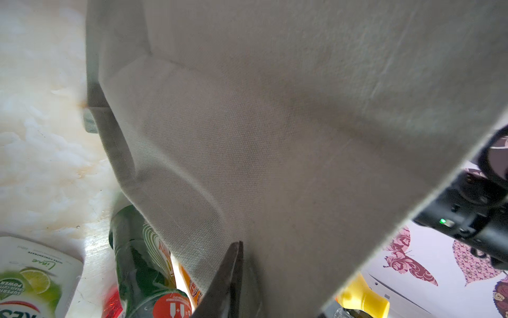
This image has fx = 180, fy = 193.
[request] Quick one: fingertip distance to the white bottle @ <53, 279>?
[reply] 0.225 m
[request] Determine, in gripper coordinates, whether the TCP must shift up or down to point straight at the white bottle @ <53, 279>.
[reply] down
